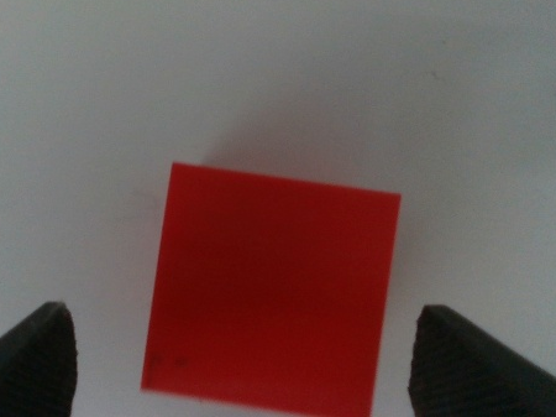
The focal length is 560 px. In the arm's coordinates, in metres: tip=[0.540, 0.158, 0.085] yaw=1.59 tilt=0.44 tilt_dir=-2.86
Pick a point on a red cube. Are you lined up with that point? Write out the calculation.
Red cube: at (272, 272)
Spot straight below the gripper: (250, 325)
Gap right in the picture ≈ 0.006 m
Gap up in the picture ≈ 0.013 m
Picture right, in the arm's axes = (cos(yaw), sin(yaw)) = (cos(1.59), sin(1.59)) = (-0.019, 1.000)
Picture up, in the arm's axes = (-sin(yaw), cos(yaw)) = (-1.000, -0.019)
Move = gap right × picture right + gap up × picture up = 0.006 × (-0.019, 1.000) + 0.013 × (-1.000, -0.019) = (-0.013, 0.006) m
Target = tip + move = (0.540, 0.158) + (-0.013, 0.006) = (0.527, 0.164) m
Length of the move = √((-0.013)² + 0.006²) = 0.014 m
Lined up (within 0.02 m)? 0.014 < 0.02, so yes
